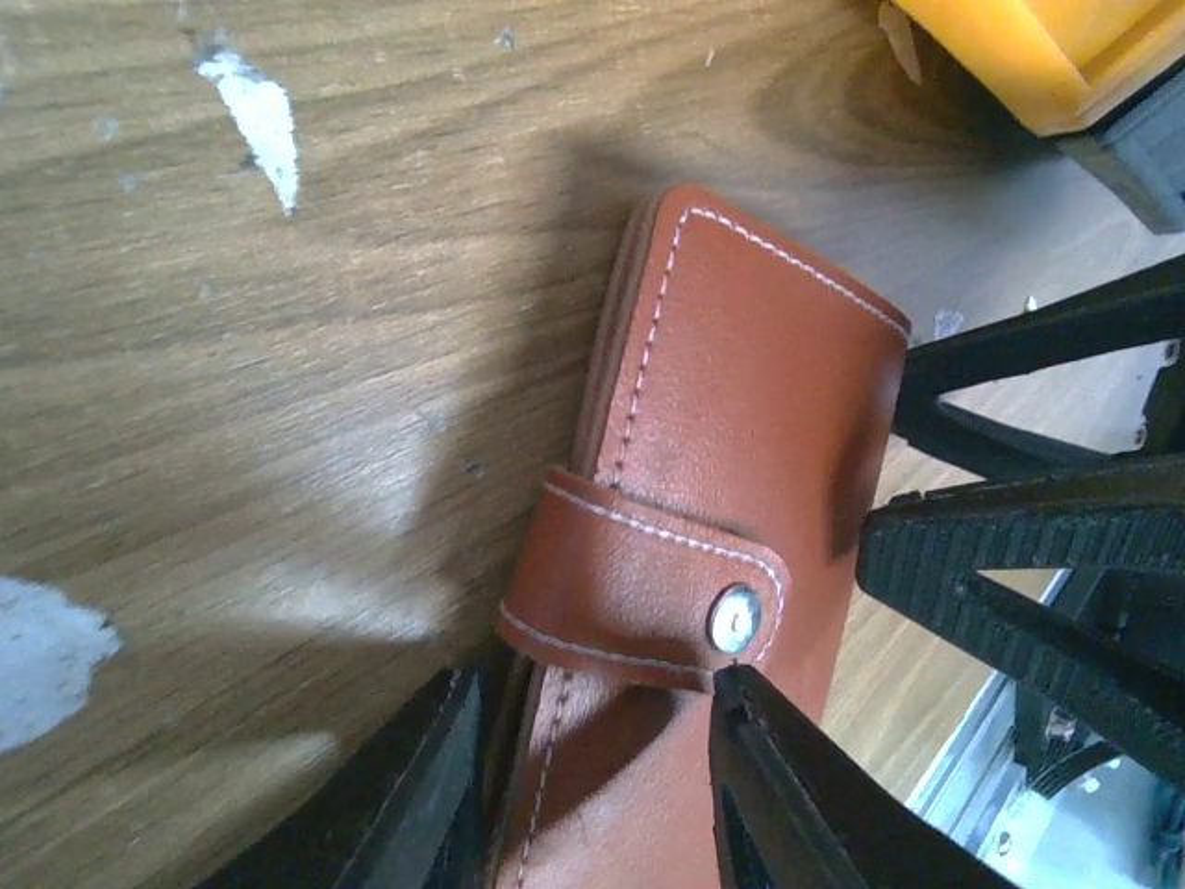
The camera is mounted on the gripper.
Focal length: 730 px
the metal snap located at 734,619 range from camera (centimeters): 9.8
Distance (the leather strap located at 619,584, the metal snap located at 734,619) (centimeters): 2.0
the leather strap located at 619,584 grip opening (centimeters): 2.1
